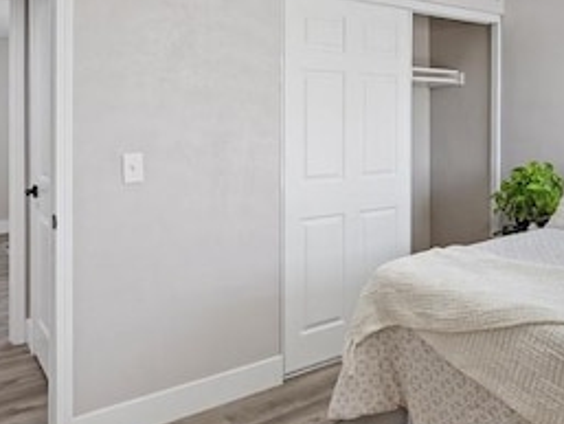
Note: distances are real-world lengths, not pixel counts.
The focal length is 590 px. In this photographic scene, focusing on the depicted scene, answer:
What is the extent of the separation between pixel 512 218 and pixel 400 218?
2.34 ft

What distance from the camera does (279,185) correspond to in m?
3.11

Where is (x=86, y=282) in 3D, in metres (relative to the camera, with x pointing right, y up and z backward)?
(-0.79, -0.27, -2.63)

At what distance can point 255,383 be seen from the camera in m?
3.18

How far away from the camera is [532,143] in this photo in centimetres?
394

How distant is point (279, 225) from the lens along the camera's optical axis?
124 inches

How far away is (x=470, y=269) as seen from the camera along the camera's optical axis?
2.33 m

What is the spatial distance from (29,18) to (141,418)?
2.25 meters

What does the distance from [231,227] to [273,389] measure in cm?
88

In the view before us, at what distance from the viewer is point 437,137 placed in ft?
15.6

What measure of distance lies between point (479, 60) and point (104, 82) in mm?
2927

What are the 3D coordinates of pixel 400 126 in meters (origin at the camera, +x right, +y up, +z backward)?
(0.77, 0.55, -3.66)

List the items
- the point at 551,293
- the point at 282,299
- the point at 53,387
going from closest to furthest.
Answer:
the point at 551,293 < the point at 53,387 < the point at 282,299

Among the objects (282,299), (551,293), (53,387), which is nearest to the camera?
(551,293)

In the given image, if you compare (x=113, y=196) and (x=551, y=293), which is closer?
(x=551, y=293)

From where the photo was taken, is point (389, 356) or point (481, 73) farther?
point (481, 73)

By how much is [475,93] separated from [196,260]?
8.68 ft

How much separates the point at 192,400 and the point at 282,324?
1.87ft

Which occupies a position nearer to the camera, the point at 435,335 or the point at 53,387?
the point at 435,335

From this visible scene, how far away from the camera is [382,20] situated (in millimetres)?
3443

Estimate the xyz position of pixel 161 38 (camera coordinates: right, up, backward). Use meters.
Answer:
(-0.53, 0.79, -2.62)

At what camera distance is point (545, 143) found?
386cm

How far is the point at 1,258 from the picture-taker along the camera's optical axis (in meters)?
6.03
